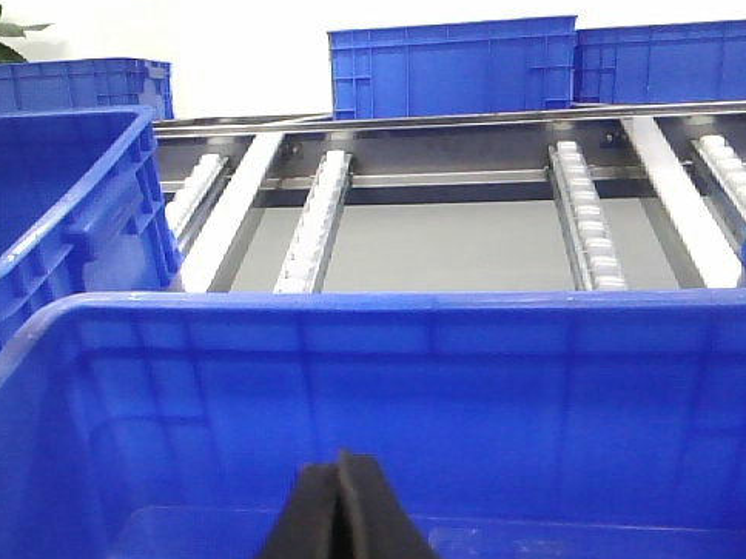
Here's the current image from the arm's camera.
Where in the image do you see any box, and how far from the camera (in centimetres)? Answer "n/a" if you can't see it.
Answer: (299, 330), 39.0 centimetres
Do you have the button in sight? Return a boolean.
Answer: False
